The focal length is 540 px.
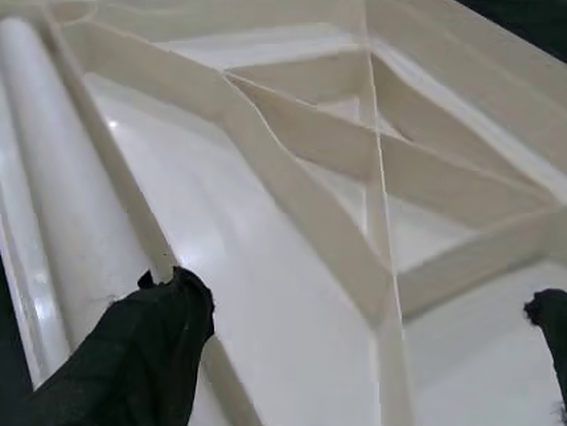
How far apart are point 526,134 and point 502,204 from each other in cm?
7.8

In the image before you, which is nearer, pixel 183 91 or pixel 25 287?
pixel 25 287

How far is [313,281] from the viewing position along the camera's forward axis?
233mm

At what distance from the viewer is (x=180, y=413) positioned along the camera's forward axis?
0.088 meters

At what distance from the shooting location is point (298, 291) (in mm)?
228

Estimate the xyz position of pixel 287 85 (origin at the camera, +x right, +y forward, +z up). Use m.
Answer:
(0.003, 0.328, 0.077)

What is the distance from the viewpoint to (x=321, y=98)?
334mm

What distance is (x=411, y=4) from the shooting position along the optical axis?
433 mm

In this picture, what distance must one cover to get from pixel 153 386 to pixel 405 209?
0.214 meters

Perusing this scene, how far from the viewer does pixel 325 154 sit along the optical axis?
29.5 centimetres

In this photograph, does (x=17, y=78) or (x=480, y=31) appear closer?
(x=17, y=78)

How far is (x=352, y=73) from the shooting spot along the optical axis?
0.342 m

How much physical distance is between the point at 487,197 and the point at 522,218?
0.029 meters

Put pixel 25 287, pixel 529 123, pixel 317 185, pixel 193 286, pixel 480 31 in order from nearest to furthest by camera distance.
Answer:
pixel 193 286 → pixel 25 287 → pixel 317 185 → pixel 529 123 → pixel 480 31

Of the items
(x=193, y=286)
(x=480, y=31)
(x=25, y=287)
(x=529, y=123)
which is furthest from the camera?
(x=480, y=31)

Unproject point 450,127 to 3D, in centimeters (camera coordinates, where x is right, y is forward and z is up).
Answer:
(10.1, 31.8, 5.2)

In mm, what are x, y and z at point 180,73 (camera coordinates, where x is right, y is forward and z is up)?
(-59, 323, 81)

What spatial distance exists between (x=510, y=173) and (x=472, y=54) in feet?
0.417

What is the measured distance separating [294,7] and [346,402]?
1.058 feet

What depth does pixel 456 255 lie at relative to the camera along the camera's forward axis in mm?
225

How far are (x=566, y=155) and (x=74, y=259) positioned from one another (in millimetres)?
267

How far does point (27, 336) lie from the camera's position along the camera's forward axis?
18.5 cm

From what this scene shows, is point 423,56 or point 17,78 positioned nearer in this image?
point 17,78
